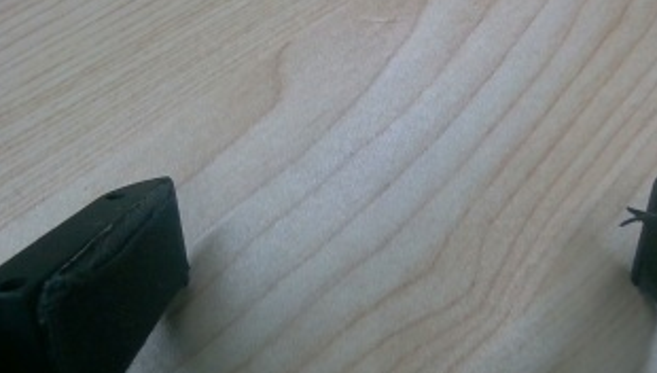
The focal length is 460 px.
> I want to know how far the spot at (234, 81) is from the camera.
A) 2 inches
B) 5 inches
B
> So how far away from us is the spot at (473, 187) in this picture?
A) 12 inches
B) 4 inches
C) 7 inches
D) 22 inches
B
> Say the depth of the spot at (206, 350).
A) 4 inches
B) 2 inches
C) 1 inch
A
> The spot at (653, 219) from the spot at (234, 81), distance?
A) 4 inches
B) 8 inches
C) 11 inches
D) 5 inches
A
> Find out if the spot at (60, 145) is farther than 10 inches from the camera
A) No
B) Yes
A
> For the spot at (653, 219) and the spot at (450, 202), which is farther from the camera?
A) the spot at (450, 202)
B) the spot at (653, 219)
A
> How far is the spot at (238, 198) from where the picture was taken?
A) 4 inches
B) 7 inches
A
